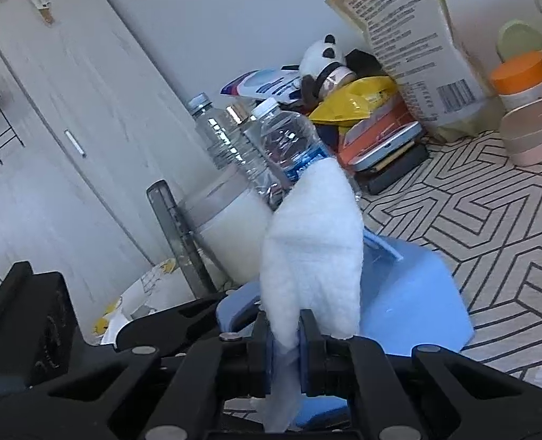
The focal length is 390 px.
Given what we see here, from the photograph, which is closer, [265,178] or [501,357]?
[501,357]

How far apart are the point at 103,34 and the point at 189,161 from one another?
0.47 m

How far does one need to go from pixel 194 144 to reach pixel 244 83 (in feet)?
1.63

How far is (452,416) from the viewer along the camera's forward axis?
6.0cm

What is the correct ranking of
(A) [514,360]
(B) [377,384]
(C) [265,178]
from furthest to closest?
(C) [265,178] → (A) [514,360] → (B) [377,384]

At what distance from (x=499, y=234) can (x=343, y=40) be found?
0.45 meters

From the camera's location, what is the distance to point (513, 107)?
12.16 inches

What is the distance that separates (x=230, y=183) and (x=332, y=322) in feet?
1.01

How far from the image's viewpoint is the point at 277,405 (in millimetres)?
115

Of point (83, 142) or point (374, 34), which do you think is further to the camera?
point (83, 142)

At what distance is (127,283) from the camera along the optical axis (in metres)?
1.02

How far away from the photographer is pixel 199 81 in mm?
980

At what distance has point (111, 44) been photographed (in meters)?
1.00

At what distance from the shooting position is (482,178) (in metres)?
0.30

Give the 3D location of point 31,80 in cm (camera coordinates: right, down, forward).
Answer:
(-64.4, -38.0, 87.9)

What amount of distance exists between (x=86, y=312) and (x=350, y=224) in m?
1.00

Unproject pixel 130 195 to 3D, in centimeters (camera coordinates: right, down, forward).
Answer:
(-38.4, -7.0, 103.8)

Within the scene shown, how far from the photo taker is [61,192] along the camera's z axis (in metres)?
0.93

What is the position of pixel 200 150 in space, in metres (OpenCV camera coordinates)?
(-0.208, -0.204, 1.140)

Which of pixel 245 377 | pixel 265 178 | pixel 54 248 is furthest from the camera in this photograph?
pixel 54 248

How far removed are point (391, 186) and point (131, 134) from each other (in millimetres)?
838

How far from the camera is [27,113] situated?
878 mm

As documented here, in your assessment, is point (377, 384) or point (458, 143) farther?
point (458, 143)
